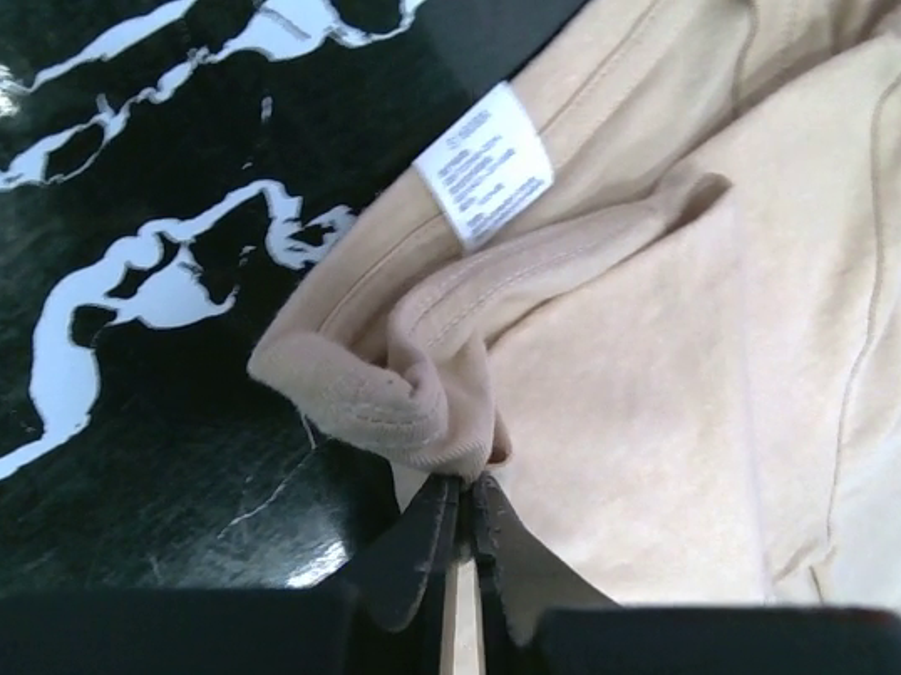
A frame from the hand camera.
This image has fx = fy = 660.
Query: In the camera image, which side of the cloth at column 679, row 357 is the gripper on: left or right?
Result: left
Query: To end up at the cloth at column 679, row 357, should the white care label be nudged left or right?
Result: right
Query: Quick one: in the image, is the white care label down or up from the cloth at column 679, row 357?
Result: up
